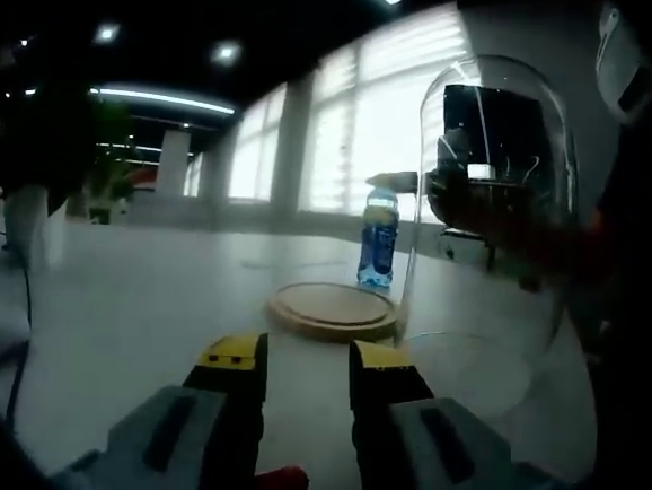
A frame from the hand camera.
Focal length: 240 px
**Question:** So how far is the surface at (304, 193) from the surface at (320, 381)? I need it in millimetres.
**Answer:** Roughly 2293 mm.

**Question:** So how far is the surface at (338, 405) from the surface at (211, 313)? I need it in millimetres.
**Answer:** Roughly 204 mm.

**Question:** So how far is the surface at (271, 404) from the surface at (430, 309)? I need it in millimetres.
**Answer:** Roughly 311 mm.

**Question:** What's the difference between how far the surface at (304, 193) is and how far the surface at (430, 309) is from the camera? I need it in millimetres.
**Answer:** Approximately 2003 mm.

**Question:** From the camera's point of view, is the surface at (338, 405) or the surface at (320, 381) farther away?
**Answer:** The surface at (320, 381), I'd say.

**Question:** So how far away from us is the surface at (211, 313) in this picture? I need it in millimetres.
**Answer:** Approximately 271 mm.

